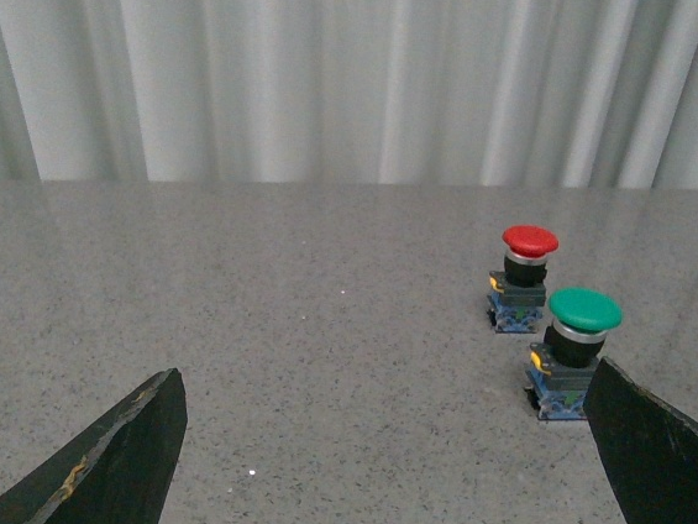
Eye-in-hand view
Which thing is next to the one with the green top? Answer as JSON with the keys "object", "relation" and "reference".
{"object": "red-topped push button", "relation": "next to", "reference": "green-topped push button"}
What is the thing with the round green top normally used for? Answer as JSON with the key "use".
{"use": "being pressed to operate or signal a machine or circuit"}
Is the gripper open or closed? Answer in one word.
Open
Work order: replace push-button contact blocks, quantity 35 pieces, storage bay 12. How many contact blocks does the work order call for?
The work order calls for 35 pieces.
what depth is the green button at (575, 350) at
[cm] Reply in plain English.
Somewhere near 27.6 centimetres.
